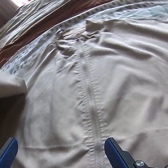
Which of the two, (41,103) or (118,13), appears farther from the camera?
(118,13)

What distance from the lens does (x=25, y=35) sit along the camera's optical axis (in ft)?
2.080

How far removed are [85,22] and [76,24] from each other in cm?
4.3

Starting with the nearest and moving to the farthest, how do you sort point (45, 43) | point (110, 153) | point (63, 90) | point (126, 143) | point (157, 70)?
1. point (110, 153)
2. point (126, 143)
3. point (157, 70)
4. point (63, 90)
5. point (45, 43)

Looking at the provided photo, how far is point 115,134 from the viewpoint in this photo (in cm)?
15.1

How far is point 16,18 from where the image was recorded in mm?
919

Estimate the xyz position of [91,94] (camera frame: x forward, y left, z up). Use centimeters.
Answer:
(21.8, -1.3, -1.7)

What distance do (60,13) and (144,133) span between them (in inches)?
27.37

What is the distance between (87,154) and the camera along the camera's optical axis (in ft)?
0.483

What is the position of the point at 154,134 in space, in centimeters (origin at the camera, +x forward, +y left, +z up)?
(12.9, -9.2, -5.6)

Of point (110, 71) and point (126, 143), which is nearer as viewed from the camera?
point (126, 143)

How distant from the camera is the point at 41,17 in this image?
0.654m

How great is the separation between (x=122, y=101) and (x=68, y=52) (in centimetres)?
23.5

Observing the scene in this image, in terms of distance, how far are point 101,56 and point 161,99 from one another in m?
0.164

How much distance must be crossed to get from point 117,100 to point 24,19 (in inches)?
42.30

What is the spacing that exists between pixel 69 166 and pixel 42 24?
2.288 feet

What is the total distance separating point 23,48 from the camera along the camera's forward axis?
574 mm

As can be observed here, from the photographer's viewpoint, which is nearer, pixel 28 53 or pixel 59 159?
pixel 59 159

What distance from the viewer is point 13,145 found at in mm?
84

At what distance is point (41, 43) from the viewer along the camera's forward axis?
0.506 metres

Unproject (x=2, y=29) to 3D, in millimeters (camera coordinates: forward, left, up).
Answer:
(876, 687, 536)

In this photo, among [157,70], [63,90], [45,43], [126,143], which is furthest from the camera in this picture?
[45,43]

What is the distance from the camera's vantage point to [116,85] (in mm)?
207
